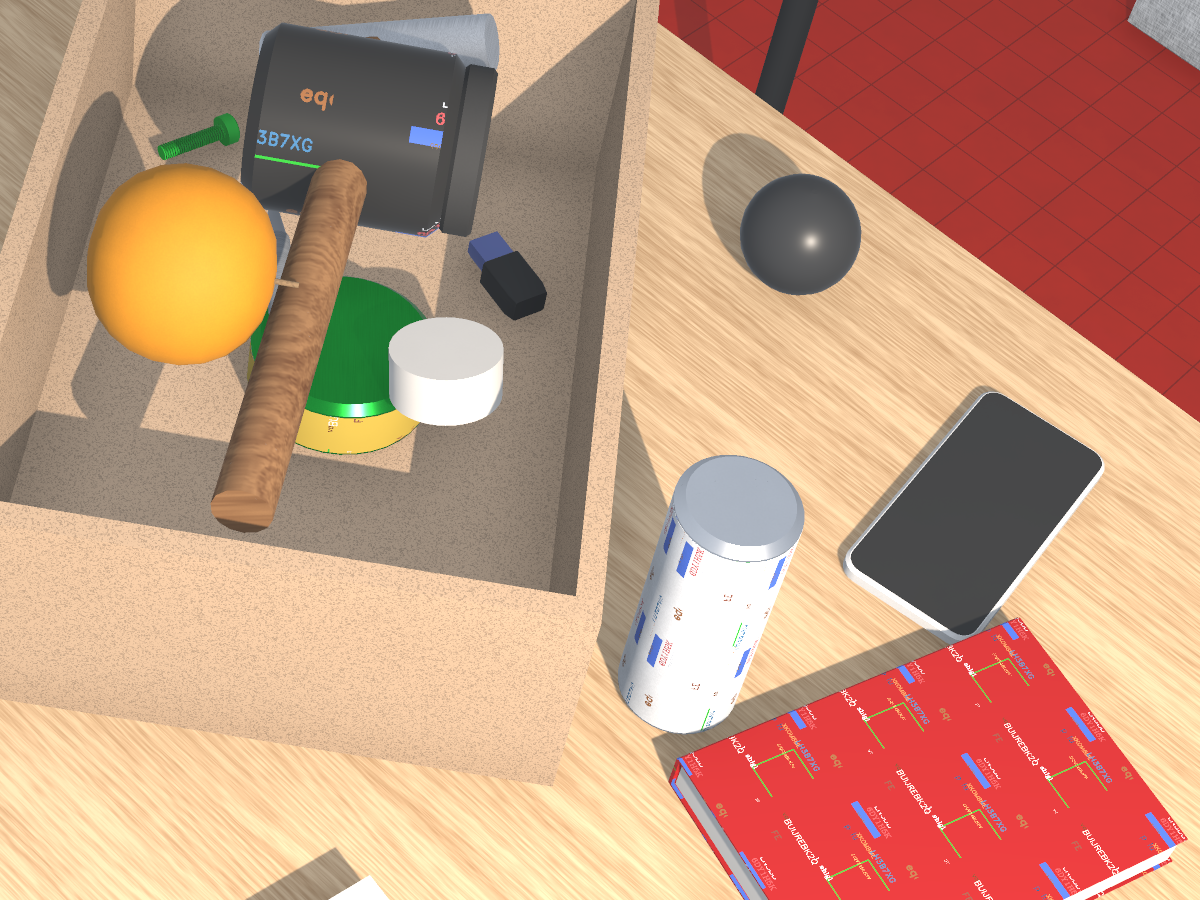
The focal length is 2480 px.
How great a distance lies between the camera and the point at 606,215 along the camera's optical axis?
1.137 m

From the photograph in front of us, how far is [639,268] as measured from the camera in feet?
4.051

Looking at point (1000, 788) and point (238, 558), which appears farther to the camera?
point (1000, 788)

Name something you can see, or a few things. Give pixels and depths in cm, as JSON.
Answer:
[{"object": "ball", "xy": [800, 234], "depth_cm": 119.6}, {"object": "jar", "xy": [370, 125], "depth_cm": 109.0}]

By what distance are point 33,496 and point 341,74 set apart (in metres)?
0.229

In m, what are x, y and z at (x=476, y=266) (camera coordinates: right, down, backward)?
(-0.060, -0.090, -1.212)

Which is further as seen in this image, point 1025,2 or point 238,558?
point 1025,2

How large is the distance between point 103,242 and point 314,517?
0.168m

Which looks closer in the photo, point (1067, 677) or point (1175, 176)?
point (1067, 677)

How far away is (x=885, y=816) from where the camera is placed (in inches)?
40.64

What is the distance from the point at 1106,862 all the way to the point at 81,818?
0.423 metres

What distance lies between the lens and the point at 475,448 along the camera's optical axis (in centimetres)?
114.0

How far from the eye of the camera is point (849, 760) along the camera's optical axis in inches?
41.21

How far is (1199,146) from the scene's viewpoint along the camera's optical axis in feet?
8.076

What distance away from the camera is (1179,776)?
1.096m

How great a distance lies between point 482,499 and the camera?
112.2 cm

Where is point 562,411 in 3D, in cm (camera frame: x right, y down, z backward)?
(-1.8, -1.8, -116.3)

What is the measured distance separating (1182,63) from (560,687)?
174.5cm
